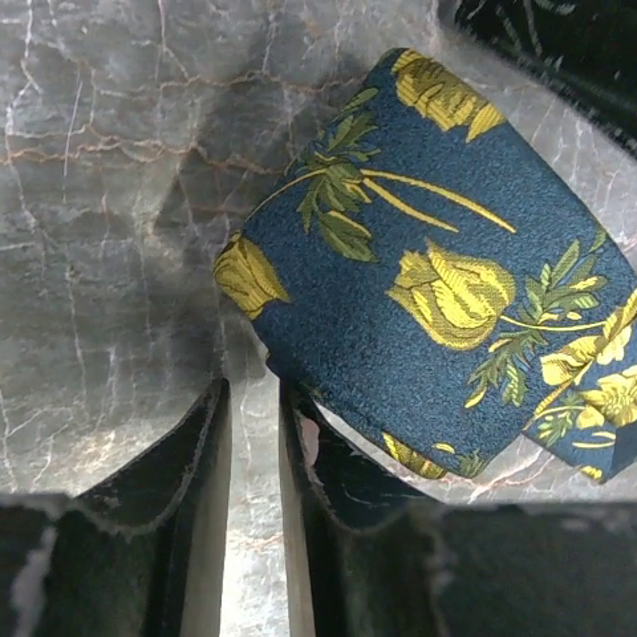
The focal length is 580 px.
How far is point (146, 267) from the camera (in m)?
0.13
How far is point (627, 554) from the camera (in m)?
0.03
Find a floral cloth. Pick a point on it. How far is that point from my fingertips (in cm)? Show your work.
Where the fingertips would meet: pixel (252, 392), depth ≈ 14.9 cm
Floral cloth: pixel (425, 272), depth ≈ 10.9 cm
Forward = object depth − fingertip depth = 10.9 − 14.9 = -4.0 cm
Right of the fingertips ≈ 3.3 cm
Down from the fingertips ≈ -2.8 cm
Distance = √(forward² + right² + down²) = √((-4.0)² + 3.3² + (-2.8)²) = 5.9 cm
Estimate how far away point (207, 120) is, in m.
0.13
